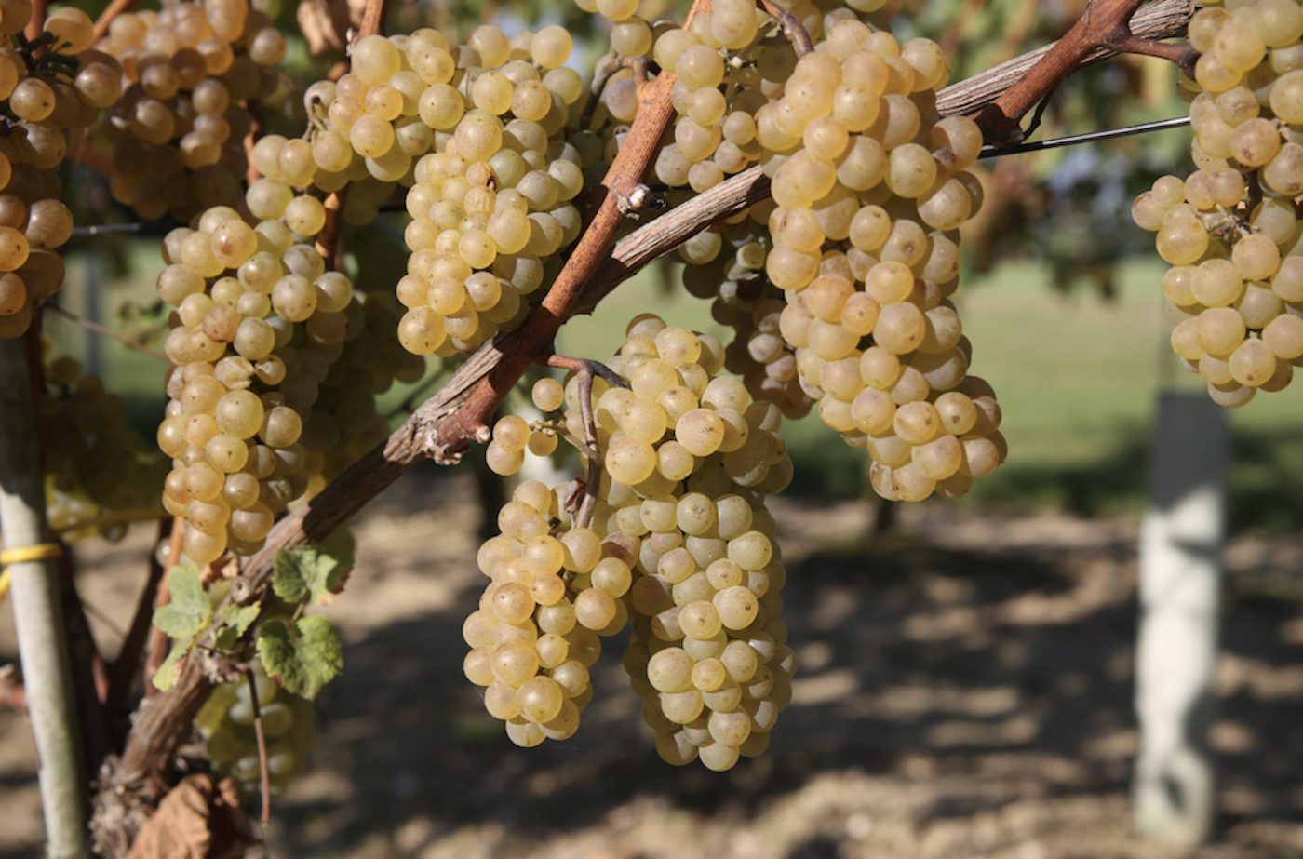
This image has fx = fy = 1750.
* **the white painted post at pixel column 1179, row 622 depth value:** 1.892 meters.
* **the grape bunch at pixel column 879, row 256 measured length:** 0.146 meters.
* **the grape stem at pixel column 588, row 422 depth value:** 0.563 meters.
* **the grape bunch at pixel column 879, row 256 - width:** 0.057 meters.
